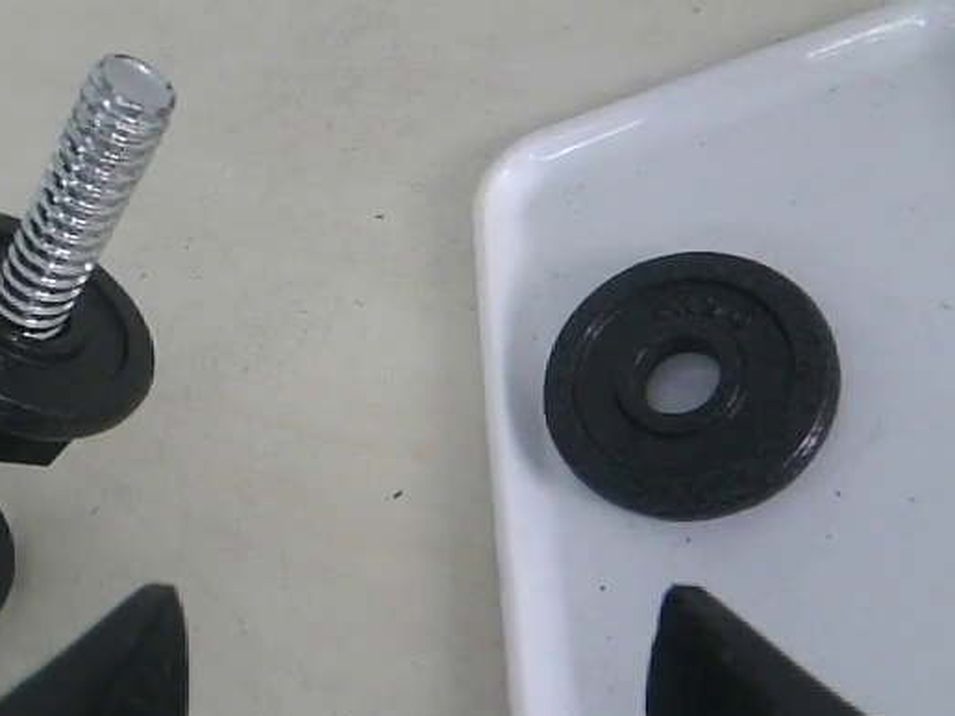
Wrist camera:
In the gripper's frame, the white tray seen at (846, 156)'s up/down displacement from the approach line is 43 mm up.
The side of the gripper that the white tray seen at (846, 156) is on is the right.
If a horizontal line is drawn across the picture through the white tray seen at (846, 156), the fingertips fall below it.
